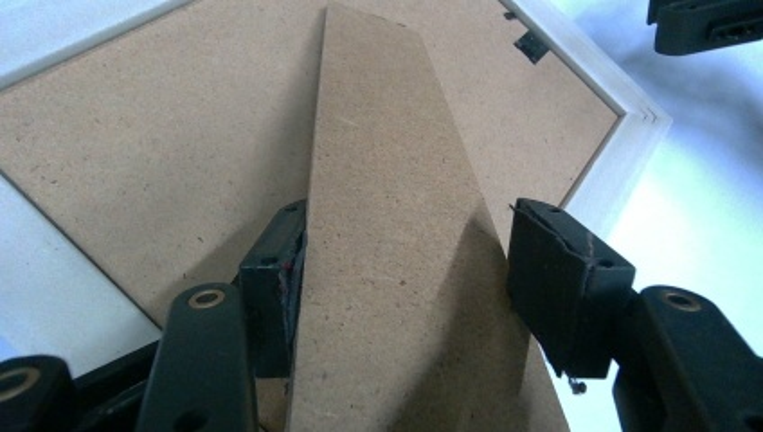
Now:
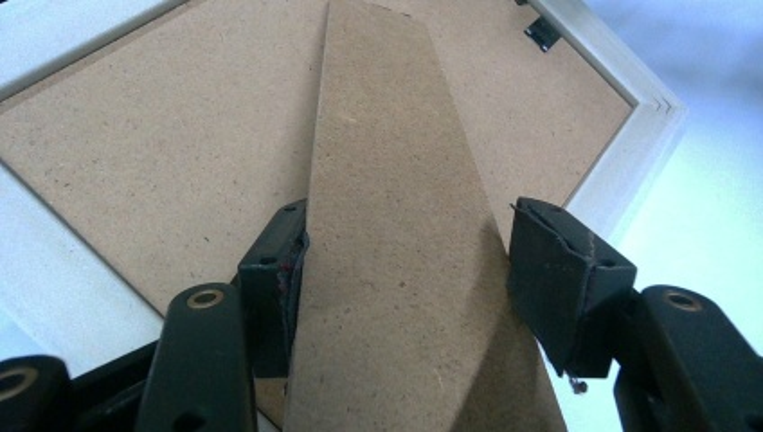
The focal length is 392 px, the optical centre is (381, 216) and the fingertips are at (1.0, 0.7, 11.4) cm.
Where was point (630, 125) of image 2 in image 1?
[619, 133]
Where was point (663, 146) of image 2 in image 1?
[650, 154]
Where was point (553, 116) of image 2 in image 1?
[545, 123]
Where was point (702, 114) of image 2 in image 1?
[686, 124]
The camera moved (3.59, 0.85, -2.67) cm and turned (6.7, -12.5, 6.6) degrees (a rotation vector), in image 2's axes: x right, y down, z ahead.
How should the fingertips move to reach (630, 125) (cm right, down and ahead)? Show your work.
In image 1: (619, 133)
Lens distortion: small
With the camera's turn undone = (619, 133) rotated by (-6.7, 12.5, -6.6) degrees = (737, 134)
Parallax in x = 737 − 630 = 107 px
Pixels from centre = 737 − 381 = 356 px
Depth = (focal length × move right − pixels from centre × move ahead) / parallax = (392 × 3.59 − 356 × (-2.67)) / 107 = (1407.28 − (-950.52)) / 107 = 2357.8 / 107 = 22.0 cm
Right of the camera ≈ 14.1 cm
Down from the camera ≈ -5.2 cm
Offset = (right, down, depth) − fingertips = (14.1, -5.2, 22.0) − (1.0, 0.7, 11.4) = (13.1, -5.9, 10.6) cm
Is that point where the fingertips would close? no
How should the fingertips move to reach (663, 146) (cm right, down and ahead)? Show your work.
In image 1: (650, 154)
Lens distortion: small
With the camera's turn undone = (650, 154) rotated by (-6.7, 12.5, -6.6) degrees = (785, 151)
Parallax in x = 785 − 663 = 122 px
Pixels from centre = 785 − 381 = 404 px
Depth = (focal length × move right − pixels from centre × move ahead) / parallax = (392 × 3.59 − 404 × (-2.67)) / 122 = (1407.28 − (-1078.68)) / 122 = 2485.96 / 122 = 20.4 cm
Right of the camera = (x − centre x) × depth / focal length = (663 − 381) × 20.4 / 392 = 14.7 cm
Down from the camera = (y − centre y) × depth / focal length = (146 − 216) × 20.4 / 392 = -3.6 cm
Offset = (right, down, depth) − fingertips = (14.7, -3.6, 20.4) − (1.0, 0.7, 11.4) = (13.7, -4.3, 9.0) cm
Is that point where the fingertips would close? no
